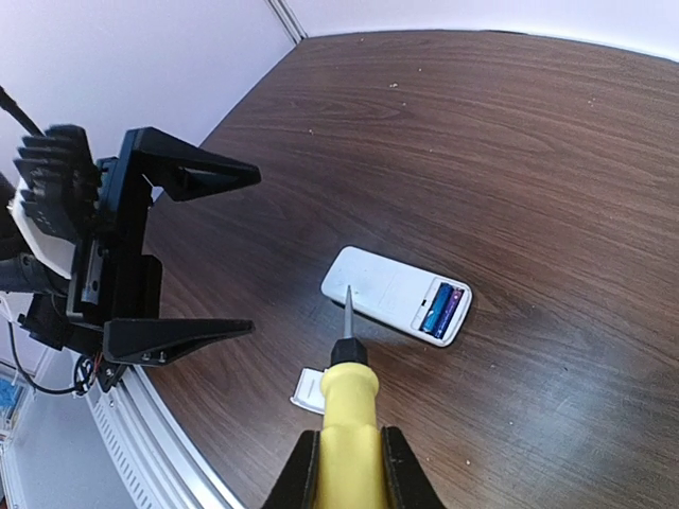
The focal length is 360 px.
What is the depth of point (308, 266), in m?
0.378
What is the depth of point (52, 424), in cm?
44.4
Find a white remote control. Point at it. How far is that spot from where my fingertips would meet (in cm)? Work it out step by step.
Where the fingertips would meet: pixel (350, 444), depth ≈ 9.2 cm
White remote control: pixel (425, 304), depth ≈ 28.6 cm
Ahead = object depth - fingertip depth = 28.6 - 9.2 = 19.4 cm
Right of the fingertips ≈ 6.4 cm
Down from the fingertips ≈ -1.2 cm
Distance = sqrt(ahead^2 + right^2 + down^2) = sqrt(19.4^2 + 6.4^2 + (-1.2)^2) = 20.5 cm
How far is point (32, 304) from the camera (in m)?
0.347
